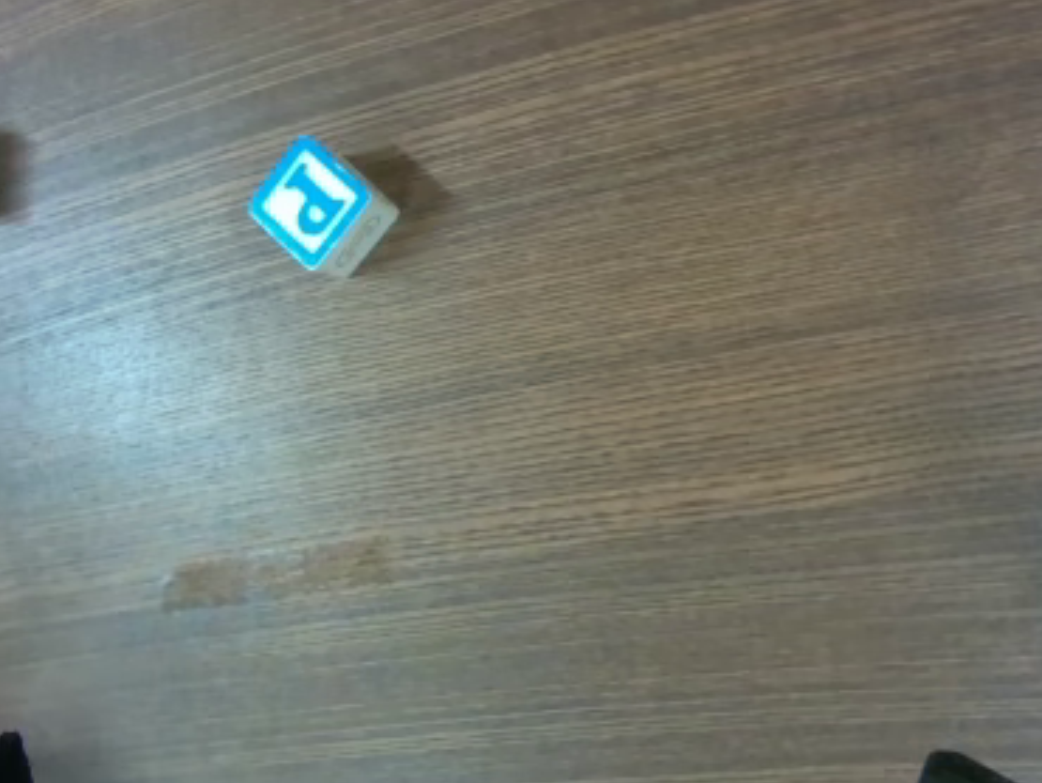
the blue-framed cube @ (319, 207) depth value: 10.8 in
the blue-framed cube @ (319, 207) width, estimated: 1.5 in
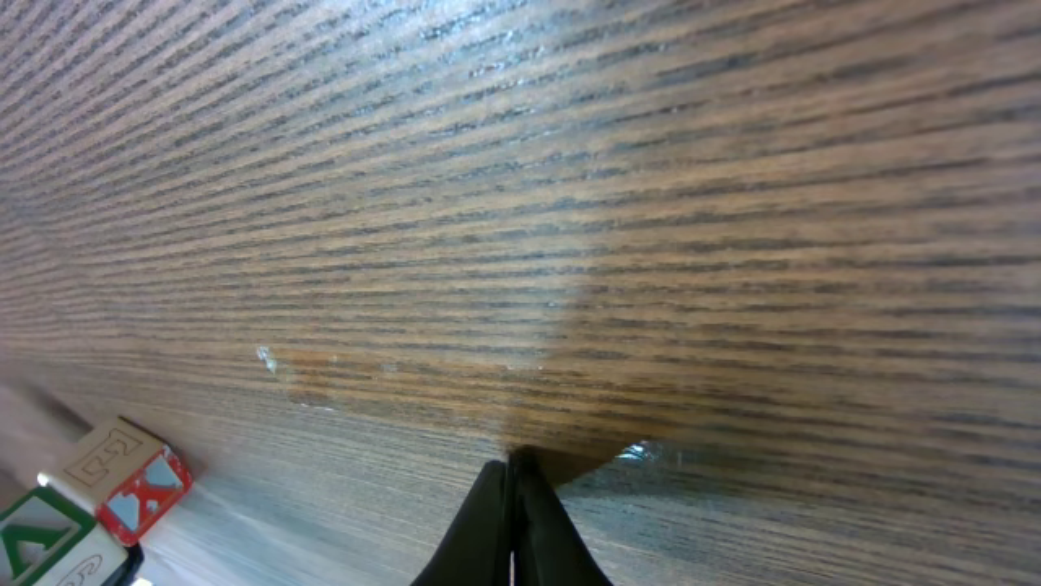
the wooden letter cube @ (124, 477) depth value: 7.3 in
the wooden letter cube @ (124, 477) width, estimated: 1.6 in
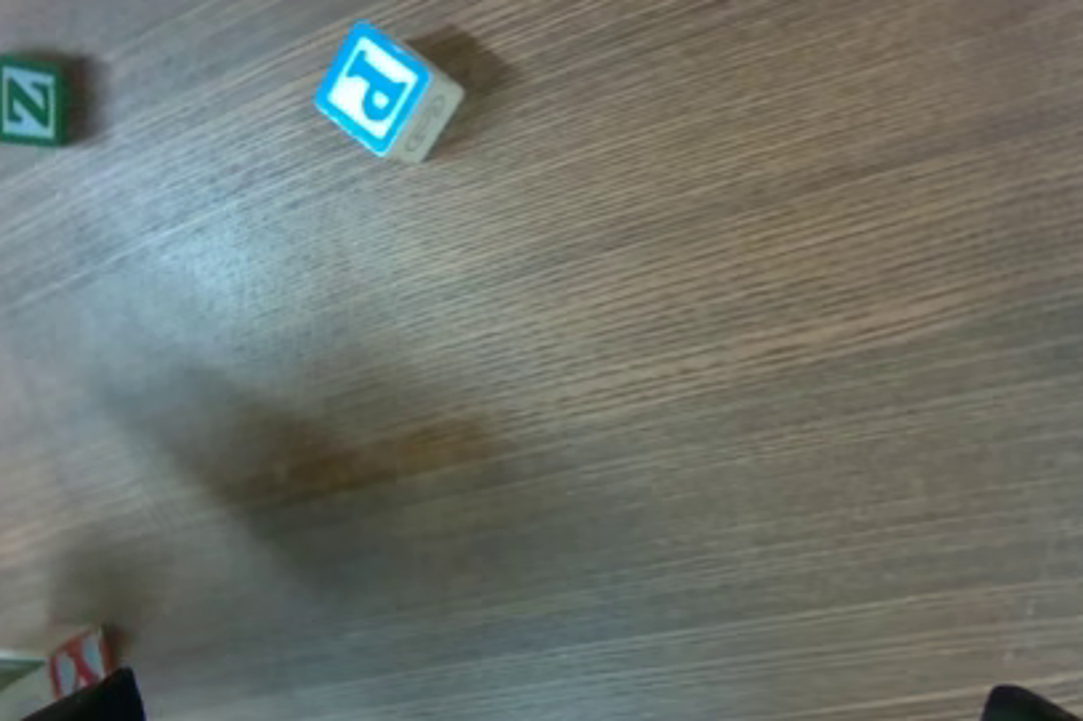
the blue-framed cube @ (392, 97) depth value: 10.2 in
